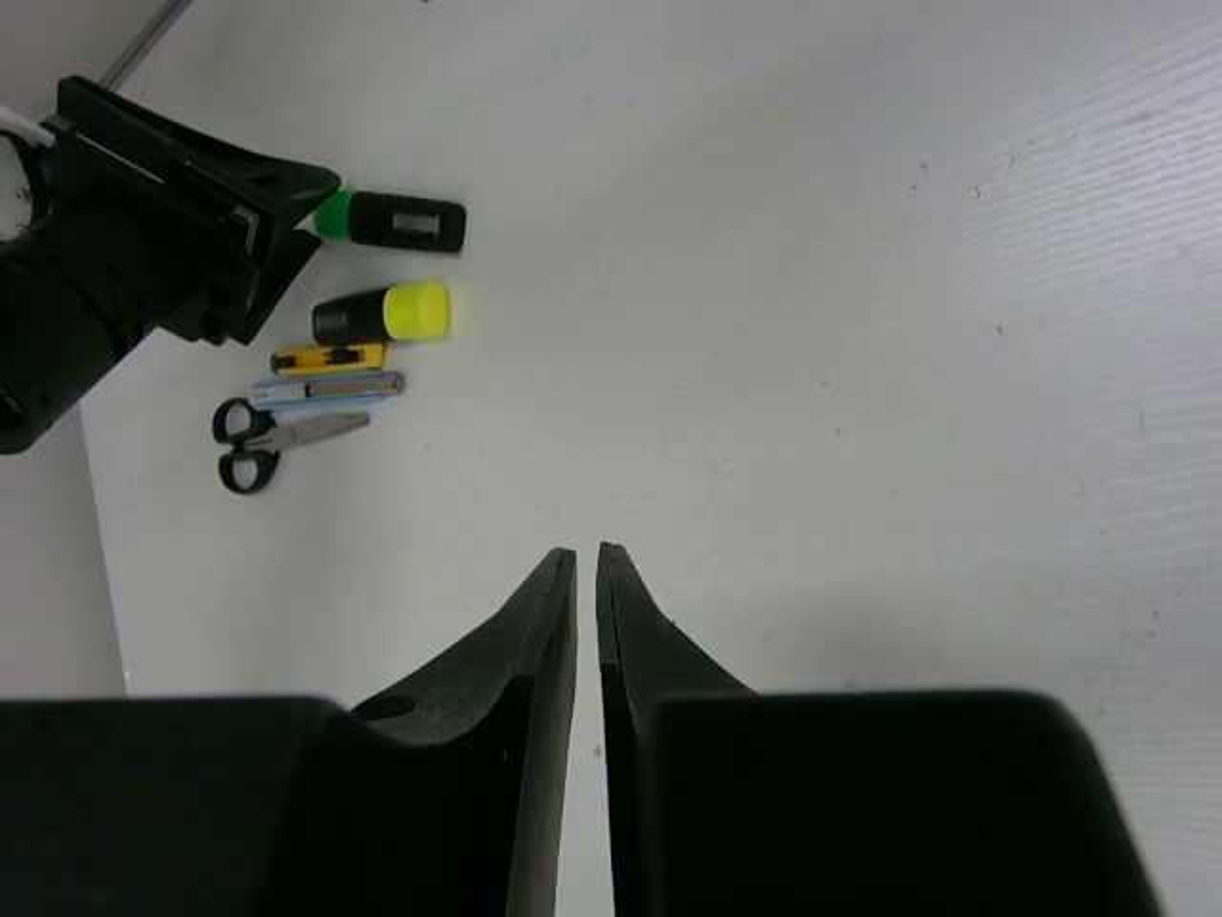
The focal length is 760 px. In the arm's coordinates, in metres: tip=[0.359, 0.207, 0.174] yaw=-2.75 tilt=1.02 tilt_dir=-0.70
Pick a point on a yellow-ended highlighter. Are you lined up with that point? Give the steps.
Yellow-ended highlighter: pixel (409, 310)
Where the gripper would land, going straight down: (854, 508)
Offset right in the image ≈ -0.212 m
Offset up in the image ≈ 0.092 m
Image right, in the arm's axes = (cos(yaw), sin(yaw)) = (cos(-2.75), sin(-2.75)) = (-0.924, -0.382)
Image up, in the arm's axes = (-sin(yaw), cos(yaw)) = (0.382, -0.924)
Move = offset right * image right + offset up * image up = -0.212 * (-0.924, -0.382) + 0.092 * (0.382, -0.924) = (0.231, -0.004) m
New position = tip + move = (0.359, 0.207) + (0.231, -0.004) = (0.590, 0.203) m
Length of the move = sqrt(0.231^2 + (-0.004)^2) = 0.231 m
Lined up (within 0.02 m)? 0.231 >= 0.02, so no
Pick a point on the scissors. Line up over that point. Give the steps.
Scissors: pixel (243, 428)
Where the gripper would land, going straight down: (854, 508)
Offset right in the image ≈ -0.404 m
Offset up in the image ≈ 0.038 m
Image right, in the arm's axes = (cos(yaw), sin(yaw)) = (cos(-2.75), sin(-2.75)) = (-0.924, -0.382)
Image up, in the arm's axes = (-sin(yaw), cos(yaw)) = (0.382, -0.924)
Move = offset right * image right + offset up * image up = -0.404 * (-0.924, -0.382) + 0.038 * (0.382, -0.924) = (0.388, 0.119) m
New position = tip + move = (0.359, 0.207) + (0.388, 0.119) = (0.747, 0.326) m
Length of the move = sqrt(0.388^2 + 0.119^2) = 0.406 m
Lined up already (within 0.02 m)? 0.406 >= 0.02, so no
